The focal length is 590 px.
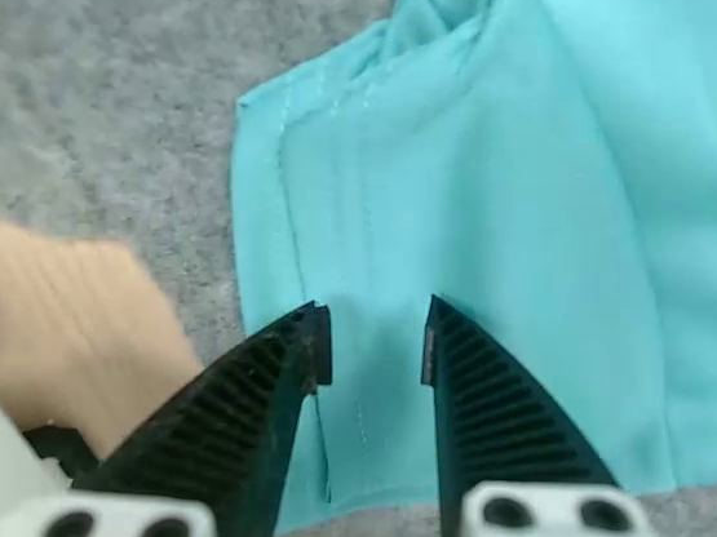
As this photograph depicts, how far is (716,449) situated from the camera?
15.1cm

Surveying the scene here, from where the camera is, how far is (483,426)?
0.094 meters

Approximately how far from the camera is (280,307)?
0.434 feet

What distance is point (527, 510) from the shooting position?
7.7 cm

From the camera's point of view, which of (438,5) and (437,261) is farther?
(437,261)

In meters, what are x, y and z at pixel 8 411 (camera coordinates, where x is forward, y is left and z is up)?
(0.151, 0.088, -0.036)

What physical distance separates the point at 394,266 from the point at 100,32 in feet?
0.240

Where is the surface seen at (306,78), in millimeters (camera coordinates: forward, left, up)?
(113, 10, 37)

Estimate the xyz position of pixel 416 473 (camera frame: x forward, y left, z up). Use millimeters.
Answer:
(154, -15, -53)

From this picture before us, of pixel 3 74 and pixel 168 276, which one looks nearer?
pixel 3 74

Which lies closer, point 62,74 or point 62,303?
point 62,74

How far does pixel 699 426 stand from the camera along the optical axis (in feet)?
0.487

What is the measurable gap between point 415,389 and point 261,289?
0.044 metres

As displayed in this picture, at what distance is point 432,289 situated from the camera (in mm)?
130

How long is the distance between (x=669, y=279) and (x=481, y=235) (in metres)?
0.045

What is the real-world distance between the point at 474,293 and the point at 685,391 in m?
0.061

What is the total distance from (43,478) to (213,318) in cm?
4.5

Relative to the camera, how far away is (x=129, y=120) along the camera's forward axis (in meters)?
0.116

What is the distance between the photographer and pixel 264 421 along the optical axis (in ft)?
0.319

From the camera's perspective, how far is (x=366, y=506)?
0.160 meters
